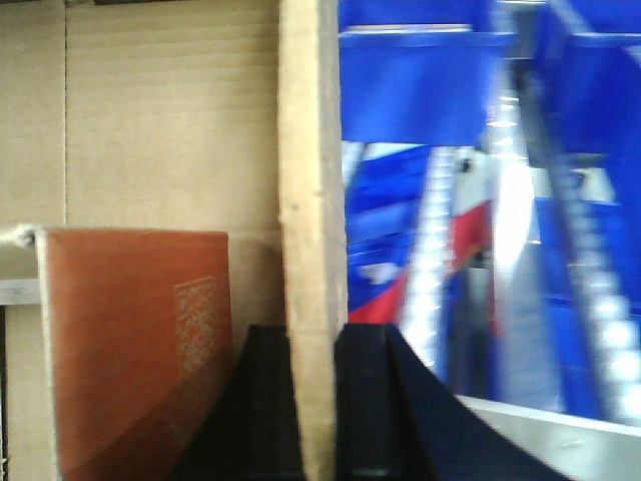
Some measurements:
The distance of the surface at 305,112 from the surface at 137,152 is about 8.4 inches.
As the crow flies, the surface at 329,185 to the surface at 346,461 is 1.8 inches.
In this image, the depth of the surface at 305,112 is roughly 3.4 inches.
